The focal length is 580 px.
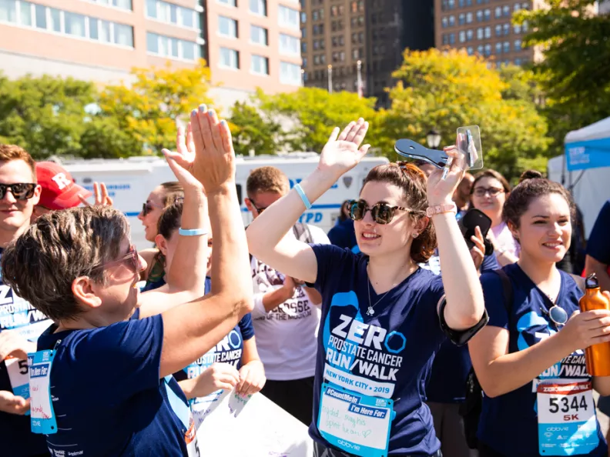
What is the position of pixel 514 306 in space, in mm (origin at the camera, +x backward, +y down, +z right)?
(-2459, 328, 877)

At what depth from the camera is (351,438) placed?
2.19 meters

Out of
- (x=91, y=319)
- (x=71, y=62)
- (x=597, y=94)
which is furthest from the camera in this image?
(x=71, y=62)

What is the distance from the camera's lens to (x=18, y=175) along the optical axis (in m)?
2.69

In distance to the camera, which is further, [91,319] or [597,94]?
[597,94]

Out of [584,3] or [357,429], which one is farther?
[584,3]

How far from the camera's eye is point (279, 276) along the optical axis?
157 inches

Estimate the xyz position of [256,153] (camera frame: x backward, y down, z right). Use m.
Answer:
(-35.29, -4.56, -2.98)

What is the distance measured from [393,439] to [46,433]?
1201 millimetres

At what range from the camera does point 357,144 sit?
2300 millimetres

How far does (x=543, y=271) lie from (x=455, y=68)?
40.1 m

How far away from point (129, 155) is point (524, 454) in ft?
95.7

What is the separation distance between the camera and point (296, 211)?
7.27 ft

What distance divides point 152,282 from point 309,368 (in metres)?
1.27

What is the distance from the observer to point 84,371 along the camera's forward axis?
156 cm

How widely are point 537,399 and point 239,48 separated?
5370 cm

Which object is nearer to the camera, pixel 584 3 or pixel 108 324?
pixel 108 324

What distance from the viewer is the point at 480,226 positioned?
3.30 m

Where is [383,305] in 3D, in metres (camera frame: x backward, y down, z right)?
(-2.26, 0.30, 0.30)

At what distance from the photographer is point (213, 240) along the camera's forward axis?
1664 mm

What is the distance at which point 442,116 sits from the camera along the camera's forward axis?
125 feet

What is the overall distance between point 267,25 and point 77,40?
2085 cm

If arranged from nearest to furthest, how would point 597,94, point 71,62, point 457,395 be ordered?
point 457,395, point 597,94, point 71,62
